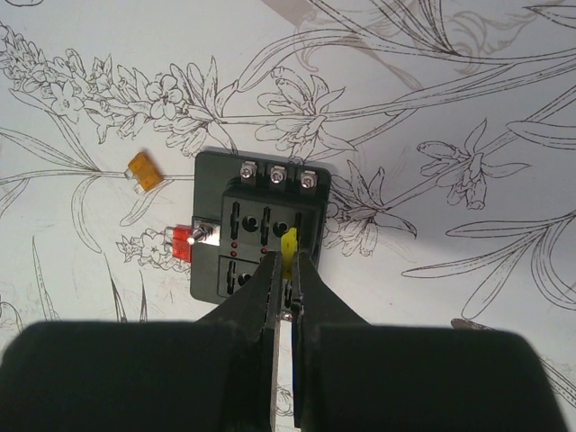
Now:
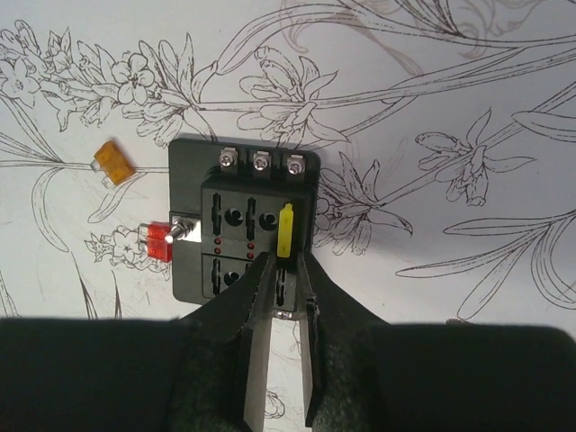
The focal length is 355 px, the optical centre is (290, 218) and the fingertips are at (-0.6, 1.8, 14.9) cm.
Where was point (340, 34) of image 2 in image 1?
[347, 55]
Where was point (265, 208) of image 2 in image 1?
[278, 217]
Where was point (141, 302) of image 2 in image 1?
[165, 301]
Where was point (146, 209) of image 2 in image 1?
[172, 213]
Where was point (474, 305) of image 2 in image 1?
[478, 305]
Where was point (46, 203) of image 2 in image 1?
[84, 208]
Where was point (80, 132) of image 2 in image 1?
[116, 144]
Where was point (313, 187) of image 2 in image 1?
[323, 200]
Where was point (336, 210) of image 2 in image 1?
[344, 213]
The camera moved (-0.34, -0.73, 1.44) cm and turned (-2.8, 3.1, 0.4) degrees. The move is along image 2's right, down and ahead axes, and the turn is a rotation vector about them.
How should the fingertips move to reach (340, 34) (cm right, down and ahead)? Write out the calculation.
Match in image 1: (347, 55)
Lens distortion: small
With the camera's turn undone = (347, 55) rotated by (2.8, -3.1, -0.4) degrees = (327, 34)
Parallax in x = 327 - 340 = -13 px
Pixels from centre = 327 - 290 = 37 px
Depth = (focal length * move right - pixels from centre * move ahead) / parallax = (355 * (-0.34) - 37 * 1.44) / (-13) = (-120.7 - 53.28) / (-13) = -173.98 / (-13) = 13.4 cm
Right of the camera = (x - centre x) * depth / focal length = (340 - 290) * 13.4 / 355 = 1.9 cm
Down from the camera = (y - centre y) * depth / focal length = (34 - 218) * 13.4 / 355 = -6.9 cm
Offset = (right, down, depth) - fingertips = (1.9, -6.9, 13.4) - (-0.6, 1.8, 14.9) = (2.5, -8.7, -1.5) cm
If I closed now, would that point be between the fingertips? no
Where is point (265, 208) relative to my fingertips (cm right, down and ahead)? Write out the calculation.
Match in image 1: (278, 217)
Lens distortion: small
With the camera's turn undone = (278, 217) rotated by (2.8, -3.1, -0.4) degrees = (259, 200)
Parallax in y = 200 - 208 = -8 px, too small to triangulate
Estimated depth ~ 14.9 cm
Right of the camera = (x - centre x) * depth / focal length = (265 - 290) * 14.9 / 355 = -1.0 cm
Down from the camera = (y - centre y) * depth / focal length = (208 - 218) * 14.9 / 355 = -0.4 cm
Offset = (right, down, depth) - fingertips = (-1.0, -0.4, 14.9) - (-0.6, 1.8, 14.9) = (-0.4, -2.2, 0.0) cm
If I closed now, would that point be between the fingertips? no
